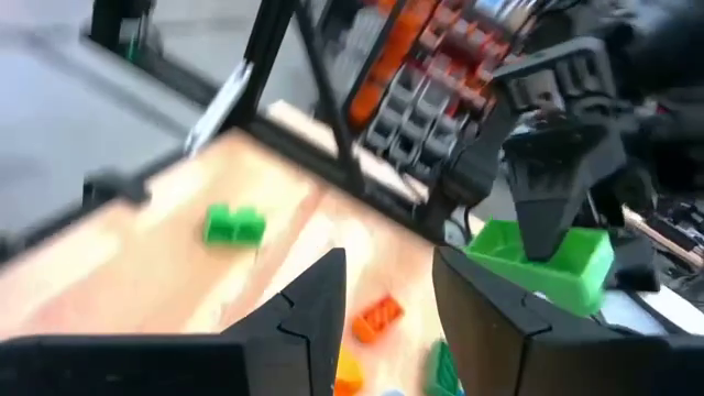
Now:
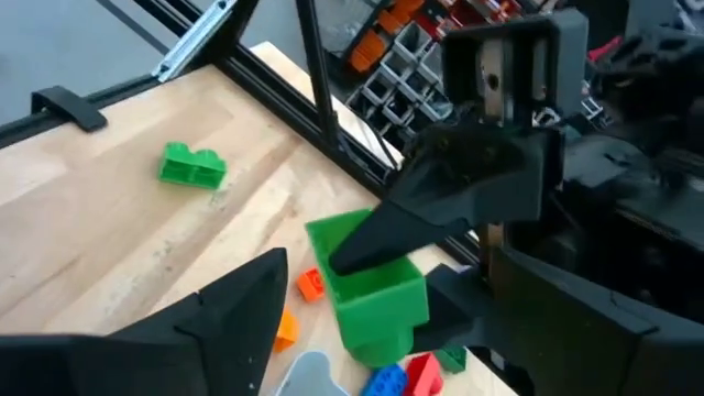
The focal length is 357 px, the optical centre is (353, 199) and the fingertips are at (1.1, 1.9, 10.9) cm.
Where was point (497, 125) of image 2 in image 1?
[563, 118]
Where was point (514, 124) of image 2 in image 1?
[572, 115]
